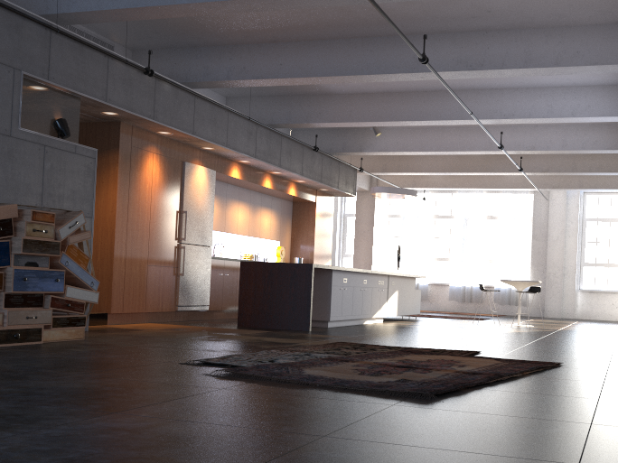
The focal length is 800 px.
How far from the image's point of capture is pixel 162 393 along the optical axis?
4693mm

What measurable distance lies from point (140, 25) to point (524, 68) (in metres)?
5.02

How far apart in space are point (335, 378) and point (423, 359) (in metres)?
1.92

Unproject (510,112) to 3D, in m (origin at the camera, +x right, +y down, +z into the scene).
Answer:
(3.22, -1.91, 12.77)

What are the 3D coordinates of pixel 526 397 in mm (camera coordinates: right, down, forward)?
(1418, 1084, 5091)

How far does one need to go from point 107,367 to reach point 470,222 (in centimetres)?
1968

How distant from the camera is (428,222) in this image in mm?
24781

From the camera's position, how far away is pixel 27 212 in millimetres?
7560

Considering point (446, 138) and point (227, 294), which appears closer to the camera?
point (227, 294)

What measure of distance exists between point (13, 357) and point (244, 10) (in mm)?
4235

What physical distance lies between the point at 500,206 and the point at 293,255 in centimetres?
915

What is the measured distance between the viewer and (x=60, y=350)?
702 cm

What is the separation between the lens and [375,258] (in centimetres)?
2267

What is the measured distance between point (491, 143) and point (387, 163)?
4193 millimetres

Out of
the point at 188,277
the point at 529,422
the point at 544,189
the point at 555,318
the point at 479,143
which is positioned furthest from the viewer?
the point at 555,318

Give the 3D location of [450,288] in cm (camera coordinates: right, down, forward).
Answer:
(431, 173, 2412)

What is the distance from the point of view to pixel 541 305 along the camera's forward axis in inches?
916

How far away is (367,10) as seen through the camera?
31.8ft

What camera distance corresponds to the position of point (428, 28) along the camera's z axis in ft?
33.4

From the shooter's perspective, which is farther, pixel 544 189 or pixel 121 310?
pixel 544 189

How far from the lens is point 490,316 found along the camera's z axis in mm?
21807

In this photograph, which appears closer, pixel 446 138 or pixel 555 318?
pixel 446 138

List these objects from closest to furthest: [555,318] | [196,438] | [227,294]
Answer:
1. [196,438]
2. [227,294]
3. [555,318]
